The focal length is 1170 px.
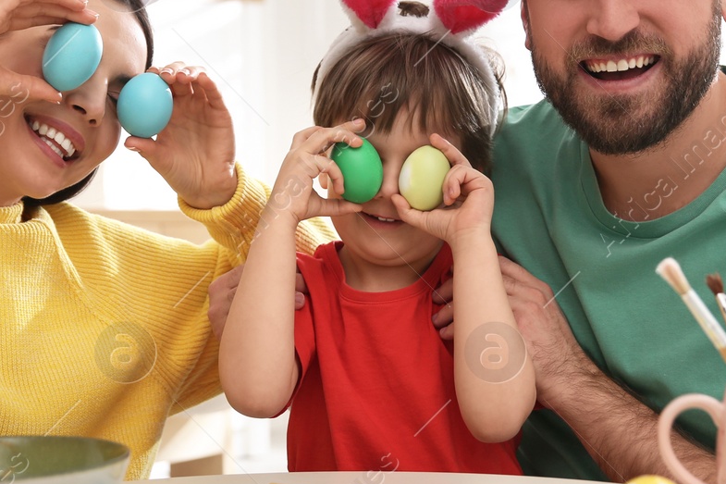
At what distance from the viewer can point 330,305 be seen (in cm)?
125

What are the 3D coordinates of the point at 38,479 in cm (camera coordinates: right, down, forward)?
(-19, 14, 68)

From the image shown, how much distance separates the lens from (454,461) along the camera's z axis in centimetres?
119

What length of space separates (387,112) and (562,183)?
236 millimetres

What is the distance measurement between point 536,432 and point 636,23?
0.45 meters

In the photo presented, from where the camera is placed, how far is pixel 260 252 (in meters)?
1.14

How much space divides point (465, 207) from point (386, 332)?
163mm

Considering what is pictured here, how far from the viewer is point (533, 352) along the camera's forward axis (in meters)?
1.17

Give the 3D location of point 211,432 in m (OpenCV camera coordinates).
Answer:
(-0.31, 0.39, 2.42)

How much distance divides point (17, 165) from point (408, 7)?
1.61ft

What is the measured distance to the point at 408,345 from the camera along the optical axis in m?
1.22

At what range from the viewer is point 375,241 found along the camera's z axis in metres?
1.26

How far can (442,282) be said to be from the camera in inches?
50.0

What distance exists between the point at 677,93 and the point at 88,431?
0.71 metres

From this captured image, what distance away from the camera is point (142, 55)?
1263mm

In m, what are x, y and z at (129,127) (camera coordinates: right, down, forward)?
(-0.24, -0.12, 1.21)

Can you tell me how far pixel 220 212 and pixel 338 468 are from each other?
31cm

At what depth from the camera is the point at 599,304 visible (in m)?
1.23

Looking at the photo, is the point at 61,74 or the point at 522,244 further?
the point at 522,244
